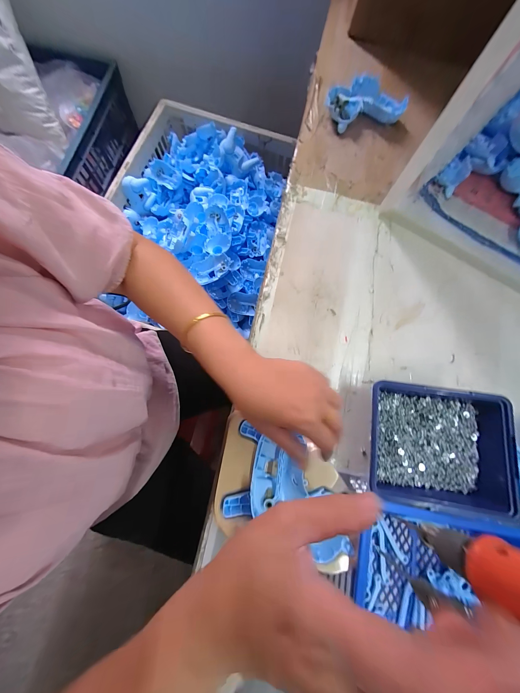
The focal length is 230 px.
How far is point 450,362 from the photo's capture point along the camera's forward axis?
0.39 metres

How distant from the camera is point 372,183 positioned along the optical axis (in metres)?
0.45

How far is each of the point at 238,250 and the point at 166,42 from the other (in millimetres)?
540

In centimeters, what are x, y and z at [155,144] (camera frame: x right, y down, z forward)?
(-40.9, -78.6, 90.8)

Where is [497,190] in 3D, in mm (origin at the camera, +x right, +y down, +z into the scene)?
(447, -294, 440)

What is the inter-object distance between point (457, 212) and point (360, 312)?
0.27 m

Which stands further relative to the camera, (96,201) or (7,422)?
(96,201)

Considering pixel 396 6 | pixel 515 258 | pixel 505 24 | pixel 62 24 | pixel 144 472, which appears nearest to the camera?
pixel 505 24

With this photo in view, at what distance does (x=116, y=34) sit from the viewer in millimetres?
674

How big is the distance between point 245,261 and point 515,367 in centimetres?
65.1

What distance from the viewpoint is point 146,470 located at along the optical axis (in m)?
0.36

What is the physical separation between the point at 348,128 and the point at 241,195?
42.4 centimetres

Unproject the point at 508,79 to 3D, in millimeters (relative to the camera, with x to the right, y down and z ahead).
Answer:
(316, -340, 296)

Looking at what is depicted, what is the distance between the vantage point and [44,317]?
170 mm

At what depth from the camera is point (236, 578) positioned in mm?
130

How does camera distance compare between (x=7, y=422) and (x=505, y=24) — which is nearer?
(x=7, y=422)

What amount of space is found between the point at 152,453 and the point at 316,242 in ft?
1.44

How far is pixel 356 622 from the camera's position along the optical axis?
0.09m

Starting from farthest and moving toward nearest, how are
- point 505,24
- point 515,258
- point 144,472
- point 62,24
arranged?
point 62,24 → point 515,258 → point 144,472 → point 505,24

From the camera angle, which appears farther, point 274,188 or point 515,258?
point 274,188

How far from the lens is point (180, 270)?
28.5 centimetres

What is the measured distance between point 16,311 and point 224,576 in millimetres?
213

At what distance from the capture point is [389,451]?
1.035 ft
